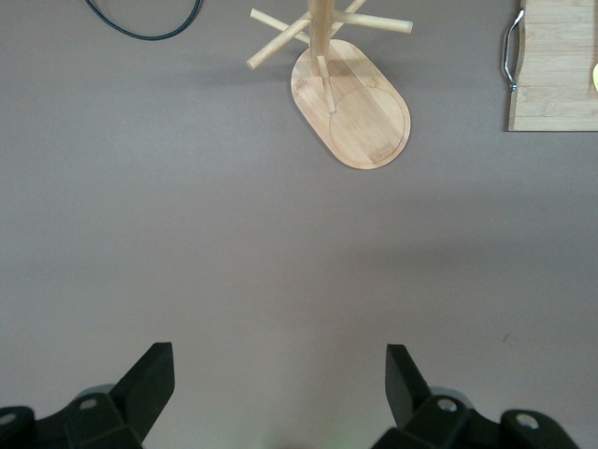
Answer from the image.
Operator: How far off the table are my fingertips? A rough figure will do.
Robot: 18 inches
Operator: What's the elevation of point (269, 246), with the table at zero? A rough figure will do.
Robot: 0 inches
